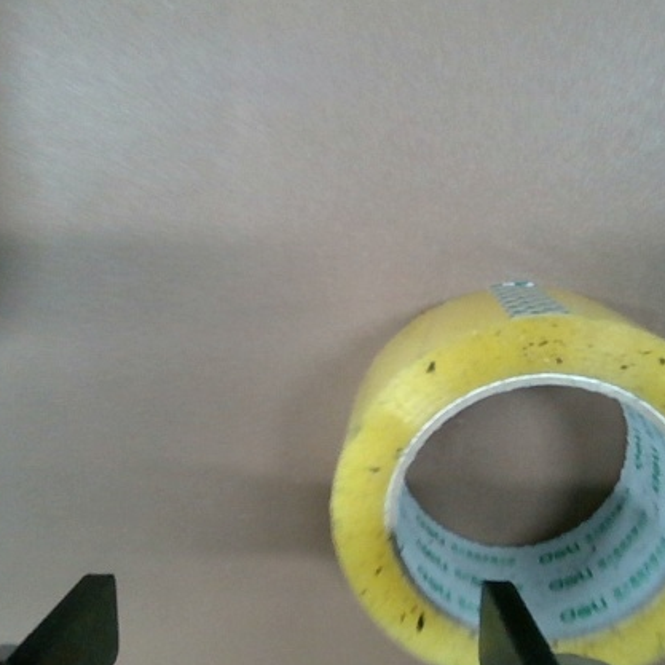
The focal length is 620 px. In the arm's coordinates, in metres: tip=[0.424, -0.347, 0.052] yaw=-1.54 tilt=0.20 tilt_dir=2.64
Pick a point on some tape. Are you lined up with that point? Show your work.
Tape: at (632, 581)
Spot straight below the gripper: (326, 510)
Gap right in the picture ~ 0.093 m
Gap up in the picture ~ 0.000 m
Picture right, in the arm's axes = (cos(yaw), sin(yaw)) = (cos(-1.54), sin(-1.54)) = (0.031, -1.000)
Picture up, in the arm's axes = (-sin(yaw), cos(yaw)) = (1.000, 0.031)
Move = gap right * picture right + gap up * picture up = 0.093 * (0.031, -1.000) + 0.000 * (1.000, 0.031) = (0.003, -0.093) m
Target = tip + move = (0.424, -0.347) + (0.003, -0.093) = (0.427, -0.440) m
Distance to move = sqrt(0.003**2 + (-0.093)**2) = 0.093 m
Lined up (within 0.02 m)? 0.093 >= 0.02, so no
